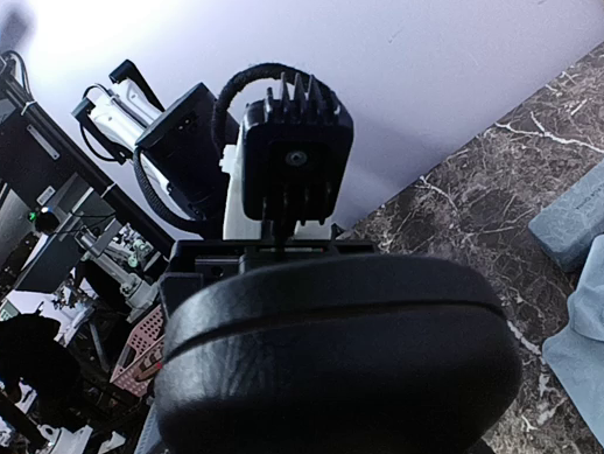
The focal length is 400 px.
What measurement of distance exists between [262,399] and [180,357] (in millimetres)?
16

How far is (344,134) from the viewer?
0.129m

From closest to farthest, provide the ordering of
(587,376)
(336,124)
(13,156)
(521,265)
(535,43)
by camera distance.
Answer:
(336,124), (587,376), (521,265), (535,43), (13,156)

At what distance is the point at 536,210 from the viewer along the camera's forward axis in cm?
39.8

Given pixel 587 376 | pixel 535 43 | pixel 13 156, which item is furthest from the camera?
pixel 13 156

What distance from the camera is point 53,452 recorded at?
738mm

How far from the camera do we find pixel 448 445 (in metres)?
0.059

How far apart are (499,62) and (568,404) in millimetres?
591

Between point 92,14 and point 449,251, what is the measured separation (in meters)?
0.717

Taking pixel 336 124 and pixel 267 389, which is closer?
pixel 267 389

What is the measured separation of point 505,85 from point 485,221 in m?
0.334

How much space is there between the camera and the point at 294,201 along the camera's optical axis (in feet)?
0.523

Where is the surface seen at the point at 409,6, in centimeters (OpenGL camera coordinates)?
(17.6, 36.8, -58.1)

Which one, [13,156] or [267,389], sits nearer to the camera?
[267,389]

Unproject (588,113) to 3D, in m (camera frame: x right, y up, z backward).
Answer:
(0.388, 0.158, -0.434)

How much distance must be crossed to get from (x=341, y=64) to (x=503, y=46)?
294 millimetres

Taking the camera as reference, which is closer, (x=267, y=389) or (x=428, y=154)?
(x=267, y=389)

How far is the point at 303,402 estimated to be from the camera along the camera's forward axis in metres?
0.048

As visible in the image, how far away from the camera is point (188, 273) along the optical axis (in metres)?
0.158

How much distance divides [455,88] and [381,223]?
0.904ft

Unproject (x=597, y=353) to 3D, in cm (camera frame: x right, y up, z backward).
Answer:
(22.2, -9.4, -23.4)

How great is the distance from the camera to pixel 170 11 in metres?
0.598

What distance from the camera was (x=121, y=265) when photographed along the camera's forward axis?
50.88 inches
